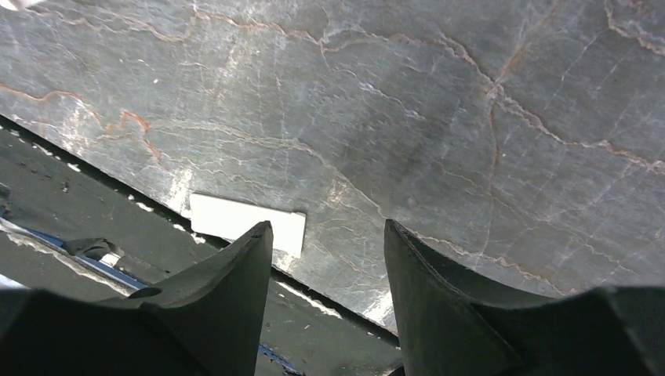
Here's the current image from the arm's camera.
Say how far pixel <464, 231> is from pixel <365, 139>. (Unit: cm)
about 6.6cm
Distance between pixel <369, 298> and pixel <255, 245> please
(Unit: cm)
about 10.2cm
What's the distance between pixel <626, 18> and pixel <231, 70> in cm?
about 14.6cm
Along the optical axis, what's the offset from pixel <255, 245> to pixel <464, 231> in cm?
about 5.0cm
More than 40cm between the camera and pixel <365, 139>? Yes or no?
no
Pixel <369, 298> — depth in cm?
about 19.2cm
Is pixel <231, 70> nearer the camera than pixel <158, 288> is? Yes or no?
no
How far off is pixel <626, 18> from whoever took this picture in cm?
about 11.5cm
